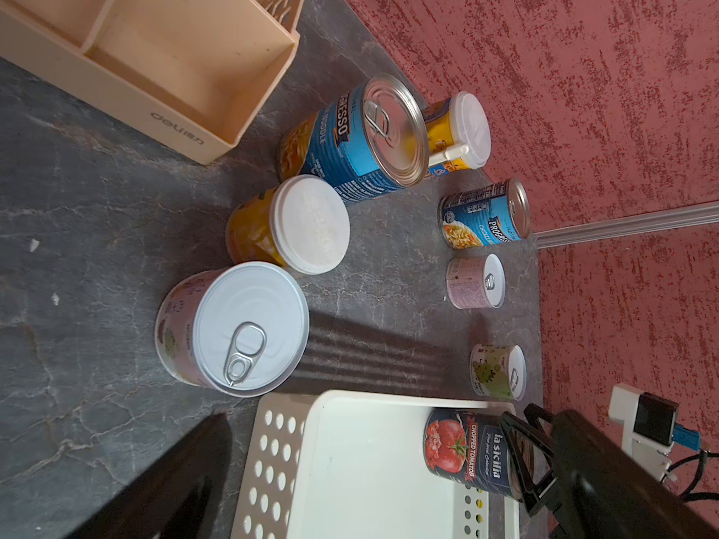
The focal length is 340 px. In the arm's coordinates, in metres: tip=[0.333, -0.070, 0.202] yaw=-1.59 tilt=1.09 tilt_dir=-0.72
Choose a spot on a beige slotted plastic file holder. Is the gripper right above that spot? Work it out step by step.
Beige slotted plastic file holder: at (158, 29)
Going straight down, the gripper lands at: (154, 381)
Gap right in the picture ~ -0.041 m
Gap up in the picture ~ 0.209 m
Picture right, in the arm's axes = (cos(yaw), sin(yaw)) = (cos(-1.59), sin(-1.59)) = (-0.019, -1.000)
Picture up, in the arm's axes = (-sin(yaw), cos(yaw)) = (1.000, -0.019)
Move = gap right * picture right + gap up * picture up = -0.041 * (-0.019, -1.000) + 0.209 * (1.000, -0.019) = (0.210, 0.037) m
Target = tip + move = (0.333, -0.070) + (0.210, 0.037) = (0.543, -0.033) m
Distance to move = sqrt(0.210**2 + 0.037**2) = 0.213 m
Lined up (within 0.02 m)? 0.213 >= 0.02, so no
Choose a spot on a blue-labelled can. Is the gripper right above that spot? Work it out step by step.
Blue-labelled can: at (485, 217)
Going straight down, the gripper lands at: (154, 381)
Gap right in the picture ~ 0.350 m
Gap up in the picture ~ 0.179 m
Picture right, in the arm's axes = (cos(yaw), sin(yaw)) = (cos(-1.59), sin(-1.59)) = (-0.019, -1.000)
Picture up, in the arm's axes = (-sin(yaw), cos(yaw)) = (1.000, -0.019)
Move = gap right * picture right + gap up * picture up = 0.350 * (-0.019, -1.000) + 0.179 * (1.000, -0.019) = (0.172, -0.353) m
Target = tip + move = (0.333, -0.070) + (0.172, -0.353) = (0.505, -0.423) m
Distance to move = sqrt(0.172**2 + (-0.353)**2) = 0.393 m
Lined up (within 0.02 m)? 0.393 >= 0.02, so no
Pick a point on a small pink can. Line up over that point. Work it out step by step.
Small pink can: at (475, 275)
Going straight down, the gripper lands at: (154, 381)
Gap right in the picture ~ 0.368 m
Gap up in the picture ~ 0.108 m
Picture right, in the arm's axes = (cos(yaw), sin(yaw)) = (cos(-1.59), sin(-1.59)) = (-0.019, -1.000)
Picture up, in the arm's axes = (-sin(yaw), cos(yaw)) = (1.000, -0.019)
Move = gap right * picture right + gap up * picture up = 0.368 * (-0.019, -1.000) + 0.108 * (1.000, -0.019) = (0.101, -0.370) m
Target = tip + move = (0.333, -0.070) + (0.101, -0.370) = (0.434, -0.440) m
Distance to move = sqrt(0.101**2 + (-0.370)**2) = 0.384 m
Lined up already (within 0.02 m)? 0.384 >= 0.02, so no
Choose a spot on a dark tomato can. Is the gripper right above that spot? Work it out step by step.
Dark tomato can: at (466, 446)
Going straight down, the gripper lands at: (154, 381)
Gap right in the picture ~ 0.299 m
Gap up in the picture ~ -0.085 m
Picture right, in the arm's axes = (cos(yaw), sin(yaw)) = (cos(-1.59), sin(-1.59)) = (-0.019, -1.000)
Picture up, in the arm's axes = (-sin(yaw), cos(yaw)) = (1.000, -0.019)
Move = gap right * picture right + gap up * picture up = 0.299 * (-0.019, -1.000) + (-0.085) * (1.000, -0.019) = (-0.091, -0.297) m
Target = tip + move = (0.333, -0.070) + (-0.091, -0.297) = (0.242, -0.367) m
Distance to move = sqrt((-0.091)**2 + (-0.297)**2) = 0.311 m
Lined up (within 0.02 m)? 0.311 >= 0.02, so no
